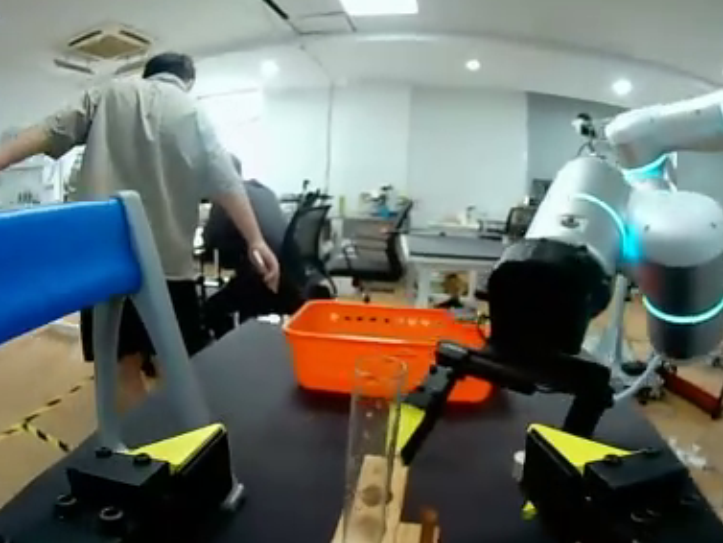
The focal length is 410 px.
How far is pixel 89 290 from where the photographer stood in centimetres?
21.8

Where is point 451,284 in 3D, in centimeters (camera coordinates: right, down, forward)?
(86.5, 12.9, 385.4)

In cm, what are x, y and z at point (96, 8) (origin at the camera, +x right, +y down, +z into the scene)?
(-214.9, -213.1, 224.7)

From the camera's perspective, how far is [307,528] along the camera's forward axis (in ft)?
0.970

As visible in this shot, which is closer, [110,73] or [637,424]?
[637,424]

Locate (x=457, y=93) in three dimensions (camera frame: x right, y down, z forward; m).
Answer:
(1.244, -2.359, 4.906)

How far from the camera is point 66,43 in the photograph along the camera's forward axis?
2696mm

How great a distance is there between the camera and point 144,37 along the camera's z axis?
10.180 feet

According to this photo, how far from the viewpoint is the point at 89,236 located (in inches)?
8.84

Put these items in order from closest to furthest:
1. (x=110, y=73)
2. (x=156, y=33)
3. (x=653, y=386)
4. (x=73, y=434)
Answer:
(x=73, y=434)
(x=653, y=386)
(x=156, y=33)
(x=110, y=73)

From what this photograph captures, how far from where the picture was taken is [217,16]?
292.8 centimetres

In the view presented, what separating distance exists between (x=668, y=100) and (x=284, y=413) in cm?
565.4

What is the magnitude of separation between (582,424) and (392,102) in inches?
210.98

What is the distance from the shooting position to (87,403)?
1681mm

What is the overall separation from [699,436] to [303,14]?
417.6 cm

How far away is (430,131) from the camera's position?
504.4 centimetres

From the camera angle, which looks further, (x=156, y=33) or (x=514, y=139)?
(x=514, y=139)

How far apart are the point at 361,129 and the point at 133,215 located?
5.240 meters

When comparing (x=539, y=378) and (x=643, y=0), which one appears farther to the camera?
(x=643, y=0)

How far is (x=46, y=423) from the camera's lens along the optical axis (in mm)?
1430

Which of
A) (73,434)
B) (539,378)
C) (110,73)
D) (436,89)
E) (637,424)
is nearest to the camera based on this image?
(539,378)

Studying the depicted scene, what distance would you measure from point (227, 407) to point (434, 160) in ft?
16.446

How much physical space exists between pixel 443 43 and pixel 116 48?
3332mm
